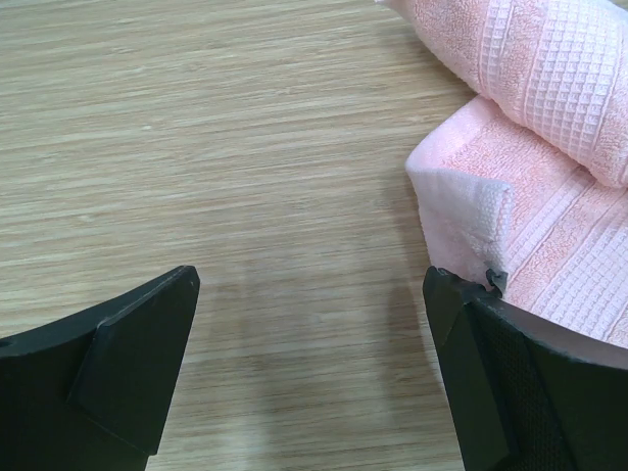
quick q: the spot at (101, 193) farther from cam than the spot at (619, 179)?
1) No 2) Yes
2)
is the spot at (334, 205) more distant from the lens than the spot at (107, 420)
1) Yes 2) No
1)
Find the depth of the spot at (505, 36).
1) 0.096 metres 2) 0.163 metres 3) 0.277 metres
2)
